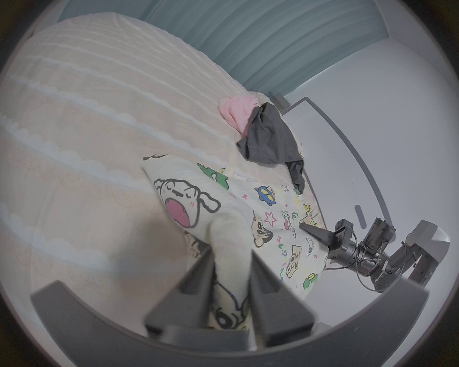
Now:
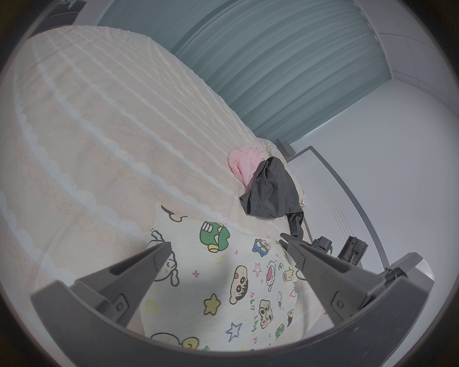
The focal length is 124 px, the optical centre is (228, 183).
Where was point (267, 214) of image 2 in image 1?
[268, 159]
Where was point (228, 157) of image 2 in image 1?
[218, 105]
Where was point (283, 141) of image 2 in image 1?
[276, 93]
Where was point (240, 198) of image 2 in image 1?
[237, 143]
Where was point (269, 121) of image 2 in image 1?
[258, 72]
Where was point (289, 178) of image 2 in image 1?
[285, 126]
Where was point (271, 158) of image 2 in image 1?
[265, 104]
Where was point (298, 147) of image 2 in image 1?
[293, 98]
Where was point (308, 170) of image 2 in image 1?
[304, 121]
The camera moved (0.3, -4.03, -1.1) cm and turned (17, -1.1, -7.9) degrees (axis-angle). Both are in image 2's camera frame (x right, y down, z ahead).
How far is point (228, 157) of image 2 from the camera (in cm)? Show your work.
In image 1: (218, 105)
Lens distortion: too large to triangulate
Depth ~ 38.8 cm
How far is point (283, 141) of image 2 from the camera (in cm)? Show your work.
In image 1: (276, 93)
Lens distortion: too large to triangulate
Depth ~ 158.0 cm
